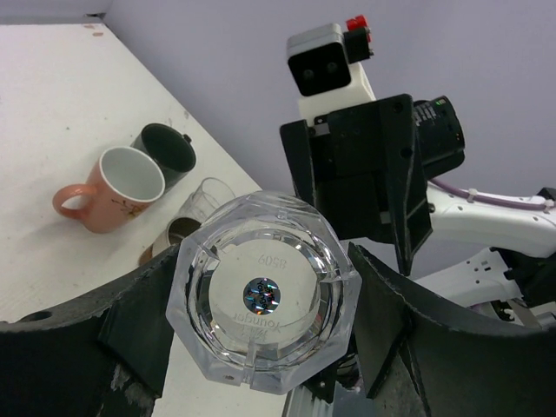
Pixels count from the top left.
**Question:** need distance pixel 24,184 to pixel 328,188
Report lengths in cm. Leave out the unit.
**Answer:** 38.0

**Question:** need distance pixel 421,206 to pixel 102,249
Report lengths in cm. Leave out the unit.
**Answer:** 38.8

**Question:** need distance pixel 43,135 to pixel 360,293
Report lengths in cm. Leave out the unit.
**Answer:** 51.1

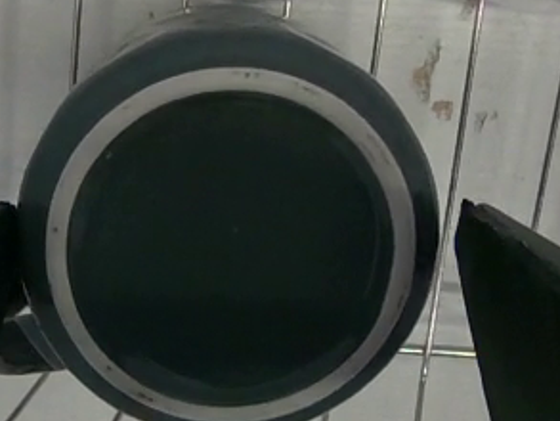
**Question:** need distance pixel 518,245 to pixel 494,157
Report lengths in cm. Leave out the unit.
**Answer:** 15.2

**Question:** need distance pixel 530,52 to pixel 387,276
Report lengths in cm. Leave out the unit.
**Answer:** 14.2

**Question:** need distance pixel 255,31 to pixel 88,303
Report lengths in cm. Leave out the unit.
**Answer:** 6.0

